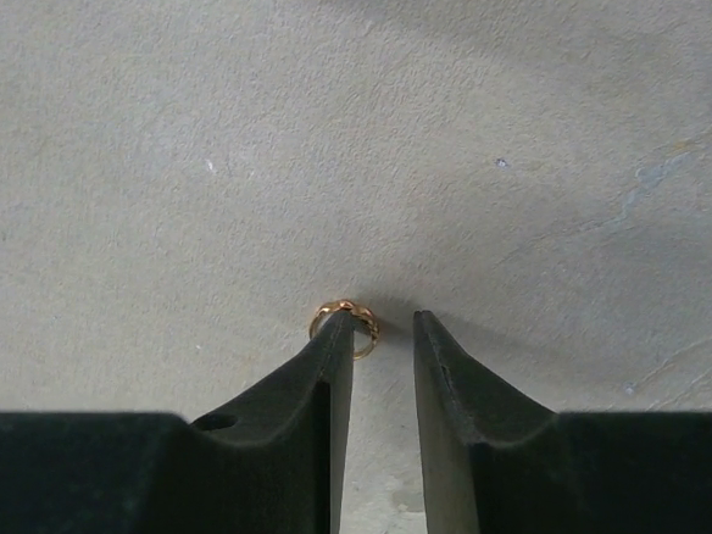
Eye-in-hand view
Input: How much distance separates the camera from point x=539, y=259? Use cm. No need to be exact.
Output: 14 cm
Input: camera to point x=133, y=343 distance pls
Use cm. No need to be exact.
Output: 17 cm
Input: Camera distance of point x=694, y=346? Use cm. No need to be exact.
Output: 14 cm
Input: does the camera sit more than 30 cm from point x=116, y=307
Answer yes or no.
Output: no
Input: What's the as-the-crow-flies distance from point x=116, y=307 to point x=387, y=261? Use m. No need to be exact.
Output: 0.09 m
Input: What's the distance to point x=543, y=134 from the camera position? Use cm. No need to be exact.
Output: 12 cm
